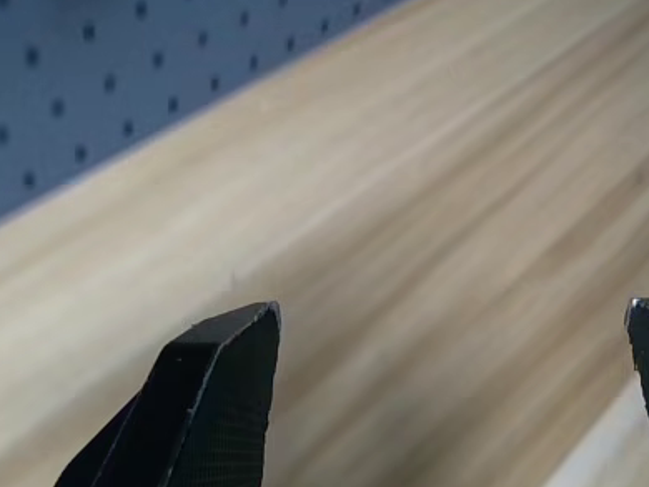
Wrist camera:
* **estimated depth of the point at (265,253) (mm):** 271
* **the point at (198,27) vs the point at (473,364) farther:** point at (198,27)
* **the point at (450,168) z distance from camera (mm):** 296
